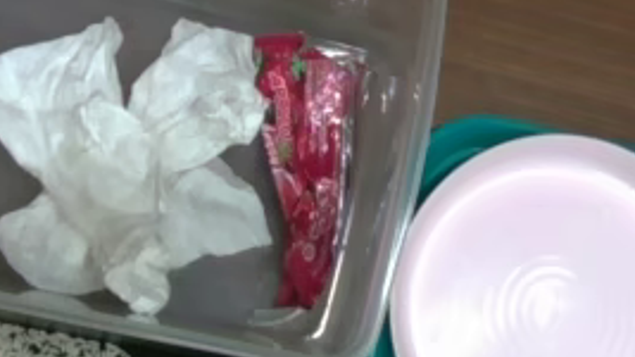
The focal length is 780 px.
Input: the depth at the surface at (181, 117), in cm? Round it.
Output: 37
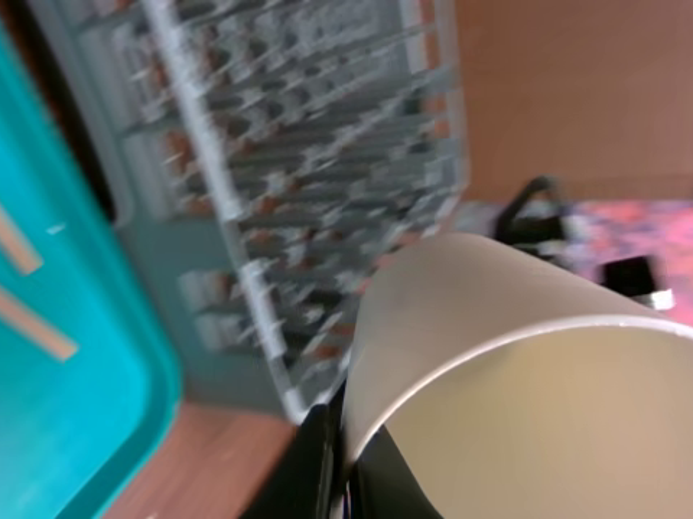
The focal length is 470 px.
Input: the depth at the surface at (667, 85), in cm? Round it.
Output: 73
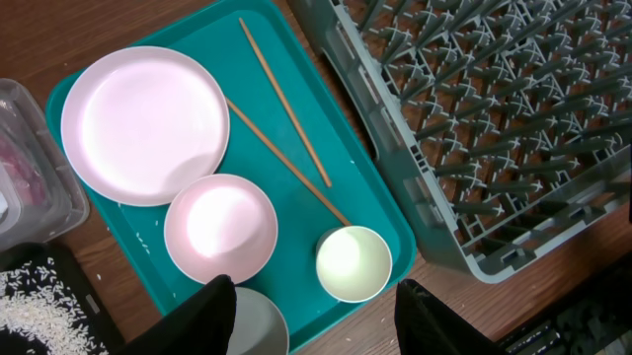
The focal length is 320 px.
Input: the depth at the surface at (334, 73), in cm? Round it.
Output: 41
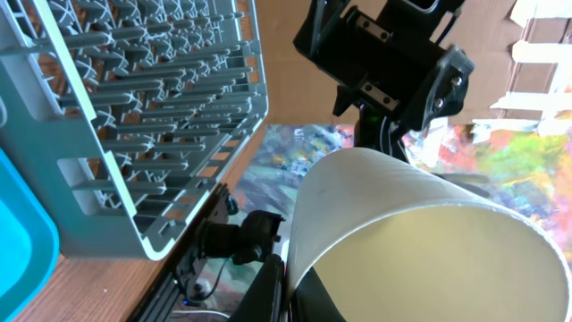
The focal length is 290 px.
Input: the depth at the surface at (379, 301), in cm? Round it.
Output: 12
